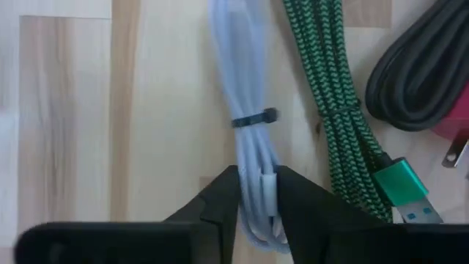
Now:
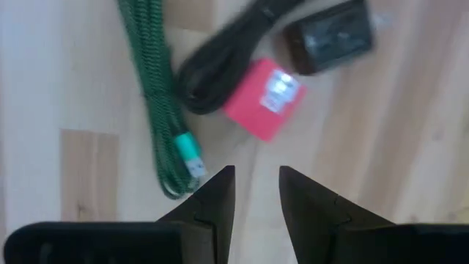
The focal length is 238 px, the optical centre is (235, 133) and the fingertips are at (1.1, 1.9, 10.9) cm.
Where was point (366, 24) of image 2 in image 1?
out of view
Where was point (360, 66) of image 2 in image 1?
out of view
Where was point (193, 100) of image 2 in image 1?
[408, 109]
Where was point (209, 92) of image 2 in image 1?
[433, 95]
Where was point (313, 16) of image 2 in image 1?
out of view
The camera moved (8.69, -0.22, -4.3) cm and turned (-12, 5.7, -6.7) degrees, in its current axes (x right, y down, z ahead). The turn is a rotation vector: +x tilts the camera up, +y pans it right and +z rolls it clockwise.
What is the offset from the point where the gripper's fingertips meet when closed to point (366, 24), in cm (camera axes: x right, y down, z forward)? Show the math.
Same point in image 1: out of view, so can't triangulate
Depth ≈ 12.6 cm
Right of the camera = (x - centre x) · depth / focal length = (366 - 235) · 12.6 / 238 = 6.9 cm
Down from the camera = (y - centre y) · depth / focal length = (24 - 133) · 12.6 / 238 = -5.8 cm
From the fingertips = (right, down, depth) - fingertips = (6.9, -5.8, 12.6) - (1.1, 1.9, 10.9) = (5.8, -7.7, 1.7) cm
Would closing now pinch that exact spot? no
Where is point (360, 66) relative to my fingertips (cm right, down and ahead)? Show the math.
Same point in image 1: out of view, so can't triangulate
Depth ≈ 16.4 cm
Right of the camera = (x - centre x) · depth / focal length = (360 - 235) · 16.4 / 238 = 8.6 cm
Down from the camera = (y - centre y) · depth / focal length = (66 - 133) · 16.4 / 238 = -4.6 cm
From the fingertips = (right, down, depth) - fingertips = (8.6, -4.6, 16.4) - (1.1, 1.9, 10.9) = (7.5, -6.5, 5.5) cm
Would closing now pinch that exact spot? no
